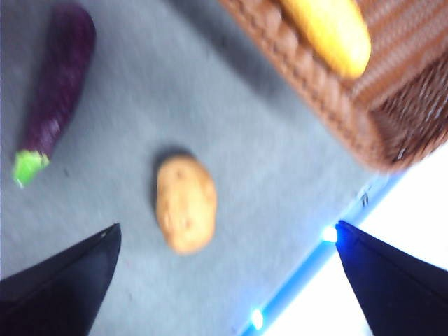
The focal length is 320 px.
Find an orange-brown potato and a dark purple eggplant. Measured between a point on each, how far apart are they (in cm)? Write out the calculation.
Orange-brown potato: at (185, 202), depth: about 29.0 cm
Dark purple eggplant: at (54, 85), depth: about 28.5 cm
Difference across the image: about 15.7 cm
Depth difference = 29.0 - 28.5 = 0.5 cm
Straight-line distance = sqrt(difference across the image^2 + depth difference^2) = sqrt(15.7^2 + 0.5^2) = 15.7 cm
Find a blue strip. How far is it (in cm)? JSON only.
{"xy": [307, 279], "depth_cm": 38.3}
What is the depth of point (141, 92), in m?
0.334
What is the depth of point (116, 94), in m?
0.328
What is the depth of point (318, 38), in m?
0.233
